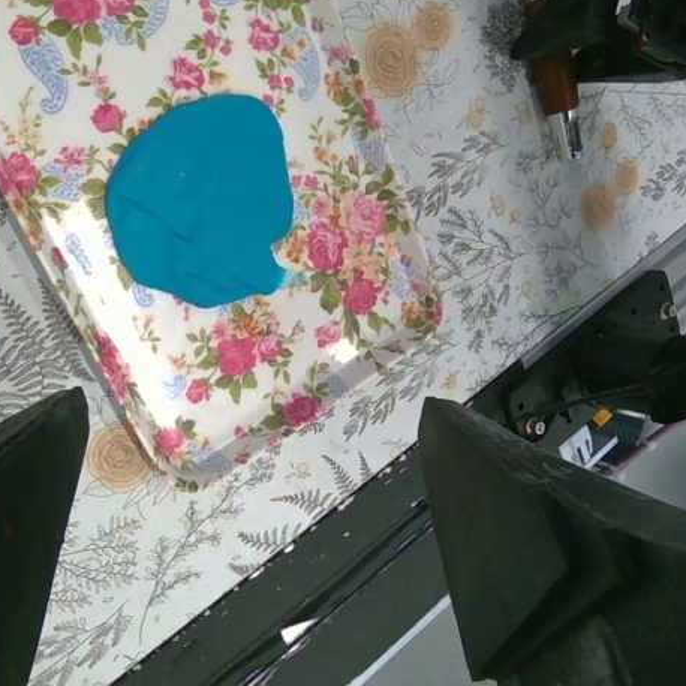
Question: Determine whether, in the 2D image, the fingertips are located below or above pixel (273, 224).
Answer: below

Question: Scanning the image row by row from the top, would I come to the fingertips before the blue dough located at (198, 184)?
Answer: no

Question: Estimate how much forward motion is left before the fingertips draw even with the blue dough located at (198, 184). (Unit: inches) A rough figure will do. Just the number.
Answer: 8

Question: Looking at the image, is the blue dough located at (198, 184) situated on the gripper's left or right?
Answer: left

